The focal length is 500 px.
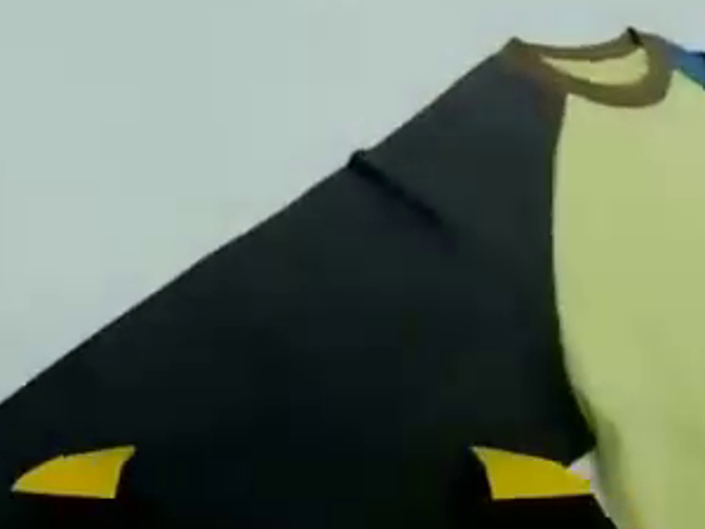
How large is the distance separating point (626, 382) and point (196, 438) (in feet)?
0.495

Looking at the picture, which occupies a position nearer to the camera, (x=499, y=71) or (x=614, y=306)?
(x=614, y=306)

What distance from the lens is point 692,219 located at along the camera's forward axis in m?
0.207

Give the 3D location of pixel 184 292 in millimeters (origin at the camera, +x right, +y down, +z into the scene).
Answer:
(-61, 11, 175)

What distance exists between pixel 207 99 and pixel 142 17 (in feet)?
0.378

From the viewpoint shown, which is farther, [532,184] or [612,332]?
[532,184]

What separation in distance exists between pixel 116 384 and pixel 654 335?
0.663 feet

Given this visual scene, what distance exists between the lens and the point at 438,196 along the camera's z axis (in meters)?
0.205

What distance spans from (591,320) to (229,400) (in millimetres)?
134

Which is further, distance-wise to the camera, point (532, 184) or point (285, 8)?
point (285, 8)

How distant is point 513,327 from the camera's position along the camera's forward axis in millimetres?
175

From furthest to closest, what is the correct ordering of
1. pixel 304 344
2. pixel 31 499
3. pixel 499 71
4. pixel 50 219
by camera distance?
pixel 499 71 > pixel 50 219 > pixel 304 344 > pixel 31 499

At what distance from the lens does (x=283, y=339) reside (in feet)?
0.551

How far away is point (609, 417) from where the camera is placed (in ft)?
0.499

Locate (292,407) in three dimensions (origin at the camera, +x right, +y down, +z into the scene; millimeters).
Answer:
(-19, 46, 155)

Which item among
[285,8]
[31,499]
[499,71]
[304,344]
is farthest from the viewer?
[285,8]

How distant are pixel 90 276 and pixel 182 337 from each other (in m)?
0.049

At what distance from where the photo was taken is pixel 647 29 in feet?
1.049

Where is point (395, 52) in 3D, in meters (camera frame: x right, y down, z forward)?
(0.027, -0.119, 0.264)

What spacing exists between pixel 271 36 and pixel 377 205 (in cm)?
14.1

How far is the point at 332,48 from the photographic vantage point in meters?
0.264

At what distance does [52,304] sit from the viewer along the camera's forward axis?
6.64 inches

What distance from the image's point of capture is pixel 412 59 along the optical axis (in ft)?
0.858
